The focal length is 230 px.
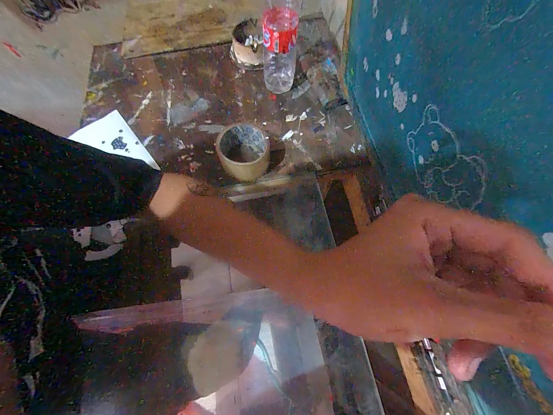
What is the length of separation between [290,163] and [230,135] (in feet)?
0.397

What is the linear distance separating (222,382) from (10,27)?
1.098m

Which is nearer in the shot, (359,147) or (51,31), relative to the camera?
(359,147)

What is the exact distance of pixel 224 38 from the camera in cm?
53.4

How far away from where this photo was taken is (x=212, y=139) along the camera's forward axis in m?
0.440

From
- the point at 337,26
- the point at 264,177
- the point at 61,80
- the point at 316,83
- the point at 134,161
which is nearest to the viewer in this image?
the point at 134,161

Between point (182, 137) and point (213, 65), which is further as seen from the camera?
point (213, 65)

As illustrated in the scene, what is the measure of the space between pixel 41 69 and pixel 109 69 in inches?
19.24

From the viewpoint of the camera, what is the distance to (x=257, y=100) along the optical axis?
0.475 m

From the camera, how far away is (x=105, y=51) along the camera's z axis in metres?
0.539

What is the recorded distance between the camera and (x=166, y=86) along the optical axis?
0.494 m

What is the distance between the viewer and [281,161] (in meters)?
0.430

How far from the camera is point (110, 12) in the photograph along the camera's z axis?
2.164 ft

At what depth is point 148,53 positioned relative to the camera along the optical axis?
0.541 metres

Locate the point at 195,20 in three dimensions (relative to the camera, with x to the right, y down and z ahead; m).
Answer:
(-0.199, -0.462, 0.572)

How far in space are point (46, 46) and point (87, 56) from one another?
0.350 ft

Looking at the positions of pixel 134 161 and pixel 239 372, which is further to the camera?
pixel 239 372

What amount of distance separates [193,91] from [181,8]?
0.281 metres

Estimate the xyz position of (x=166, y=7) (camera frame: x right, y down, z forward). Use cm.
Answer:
(-27.3, -50.1, 58.0)

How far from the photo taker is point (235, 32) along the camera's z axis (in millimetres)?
515

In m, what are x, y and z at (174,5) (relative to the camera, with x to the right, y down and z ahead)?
(-0.254, -0.506, 0.583)

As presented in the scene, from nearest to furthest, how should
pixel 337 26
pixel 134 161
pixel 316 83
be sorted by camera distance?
pixel 134 161 < pixel 316 83 < pixel 337 26

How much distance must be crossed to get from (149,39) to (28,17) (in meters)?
0.430
